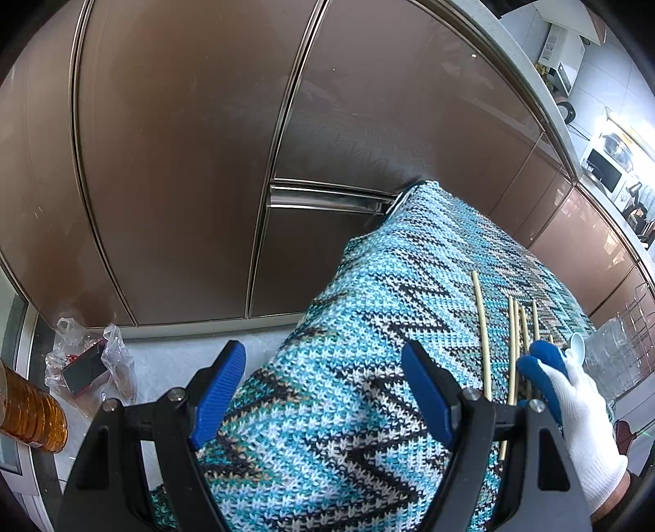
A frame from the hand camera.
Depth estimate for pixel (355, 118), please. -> Around 26.9 centimetres.
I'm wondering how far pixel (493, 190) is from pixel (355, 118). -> Around 41.7 centimetres.
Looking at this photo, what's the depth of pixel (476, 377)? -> Around 15.0 centimetres.
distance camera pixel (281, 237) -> Around 38.3 centimetres.
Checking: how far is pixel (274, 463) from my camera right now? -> Around 8.4 centimetres.
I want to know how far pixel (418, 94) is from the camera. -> Around 25.6 centimetres.
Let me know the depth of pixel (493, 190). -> Around 47.4 centimetres.
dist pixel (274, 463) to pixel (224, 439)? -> Around 2.5 centimetres.
